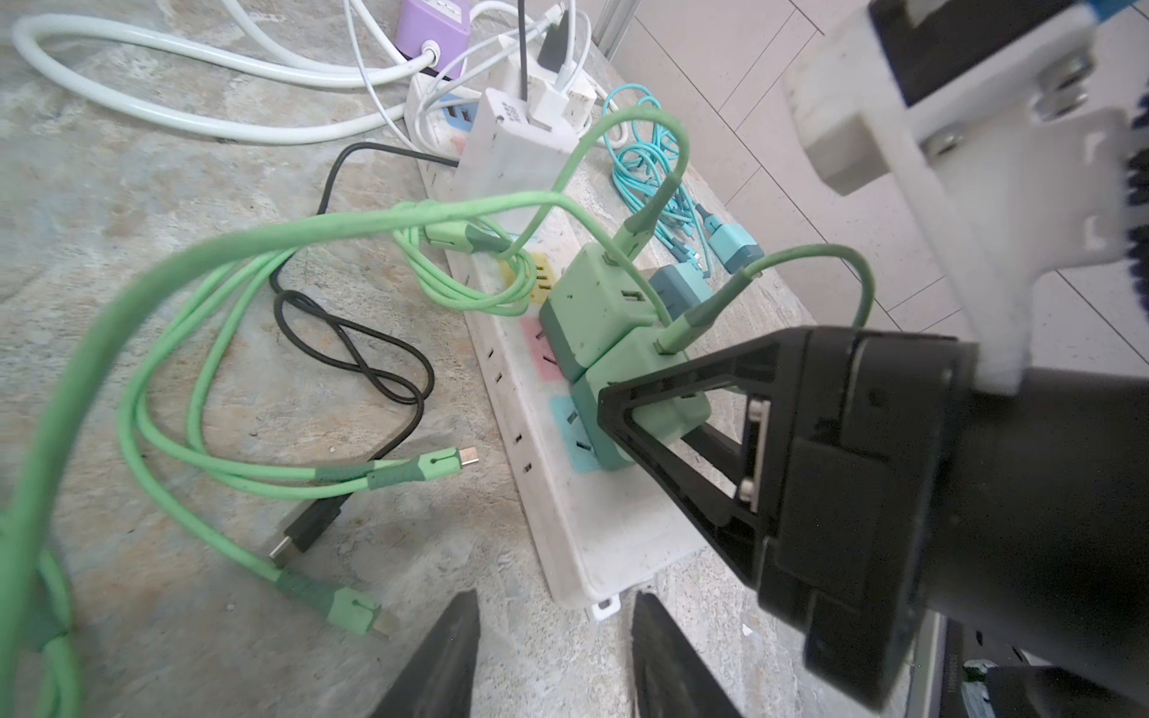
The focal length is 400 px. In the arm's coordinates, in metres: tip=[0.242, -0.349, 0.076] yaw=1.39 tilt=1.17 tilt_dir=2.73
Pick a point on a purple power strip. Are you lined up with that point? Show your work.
Purple power strip: pixel (449, 31)
Where the gripper would land, going straight down: (459, 649)
Offset right in the image ≈ -0.072 m
Offset up in the image ≈ 0.353 m
Image right, in the arm's axes = (cos(yaw), sin(yaw)) = (cos(1.39), sin(1.39)) = (0.180, 0.984)
Image up, in the arm's axes = (-sin(yaw), cos(yaw)) = (-0.984, 0.180)
Move = offset right × image right + offset up × image up = -0.072 × (0.180, 0.984) + 0.353 × (-0.984, 0.180) = (-0.360, -0.007) m
Target = tip + move = (0.242, -0.349) + (-0.360, -0.007) = (-0.118, -0.356) m
Distance to move = √((-0.360)² + (-0.007)²) = 0.360 m
Lined up (within 0.02 m)? 0.360 ≥ 0.02, so no
